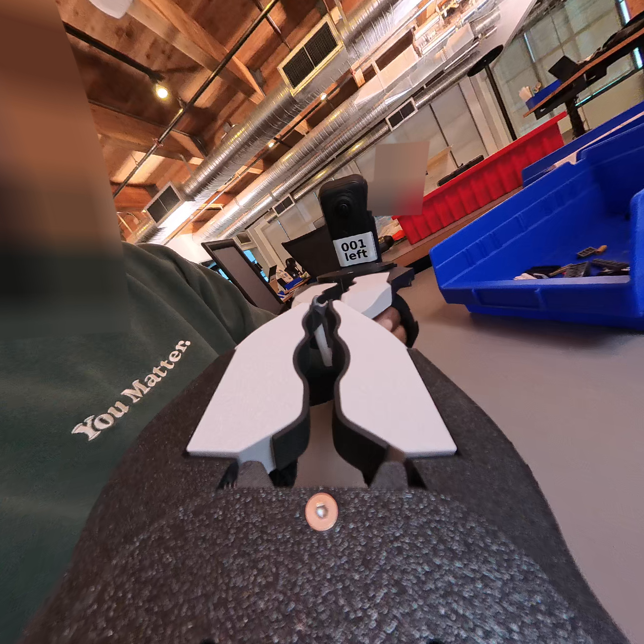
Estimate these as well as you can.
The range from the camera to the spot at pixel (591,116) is 393 centimetres.
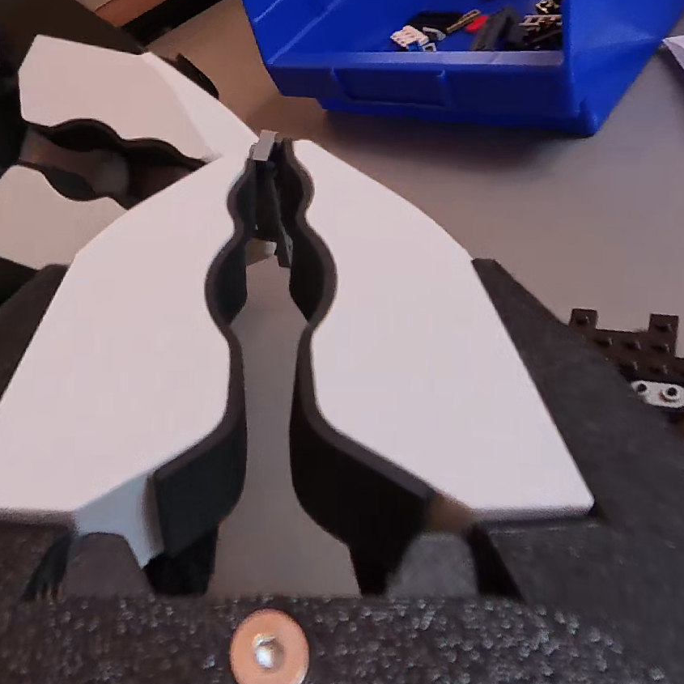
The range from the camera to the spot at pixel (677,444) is 8 centimetres.
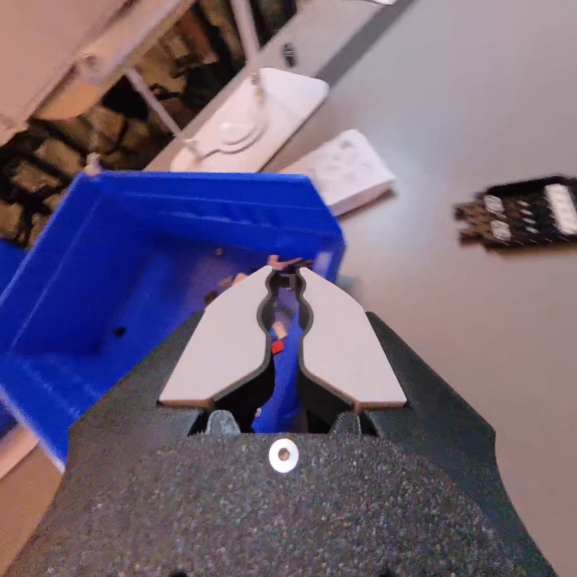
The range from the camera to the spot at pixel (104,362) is 30 centimetres.
